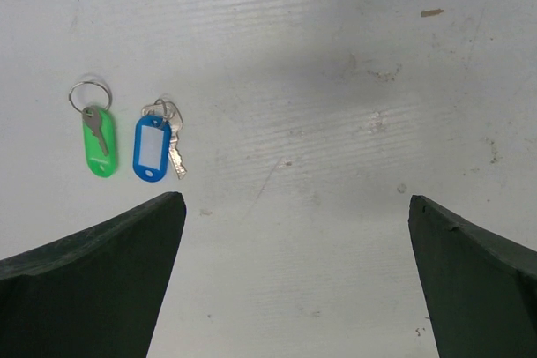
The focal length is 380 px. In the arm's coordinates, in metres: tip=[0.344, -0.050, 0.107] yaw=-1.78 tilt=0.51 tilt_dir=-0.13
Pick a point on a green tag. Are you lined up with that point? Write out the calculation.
Green tag: at (100, 163)
Going straight down, the gripper lands at: (309, 127)
Error right in the image ≈ -0.140 m
Error up in the image ≈ -0.027 m
Image right, in the arm's axes = (cos(yaw), sin(yaw)) = (cos(-1.78), sin(-1.78)) = (-0.208, -0.978)
Image up, in the arm's axes = (-sin(yaw), cos(yaw)) = (0.978, -0.208)
Move = error right × image right + error up × image up = -0.140 × (-0.208, -0.978) + (-0.027) × (0.978, -0.208) = (0.003, 0.143) m
Goal = tip + move = (0.344, -0.050) + (0.003, 0.143) = (0.347, 0.093) m
Distance to move = √(0.003² + 0.143²) = 0.143 m
Lined up (within 0.02 m)? 0.143 ≥ 0.02, so no
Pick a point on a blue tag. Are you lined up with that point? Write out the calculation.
Blue tag: at (151, 146)
Going straight down, the gripper lands at: (309, 127)
Error right in the image ≈ -0.103 m
Error up in the image ≈ -0.015 m
Image right, in the arm's axes = (cos(yaw), sin(yaw)) = (cos(-1.78), sin(-1.78)) = (-0.208, -0.978)
Image up, in the arm's axes = (-sin(yaw), cos(yaw)) = (0.978, -0.208)
Move = error right × image right + error up × image up = -0.103 × (-0.208, -0.978) + (-0.015) × (0.978, -0.208) = (0.007, 0.104) m
Goal = tip + move = (0.344, -0.050) + (0.007, 0.104) = (0.351, 0.054) m
Distance to move = √(0.007² + 0.104²) = 0.104 m
Lined up (within 0.02 m)? 0.104 ≥ 0.02, so no
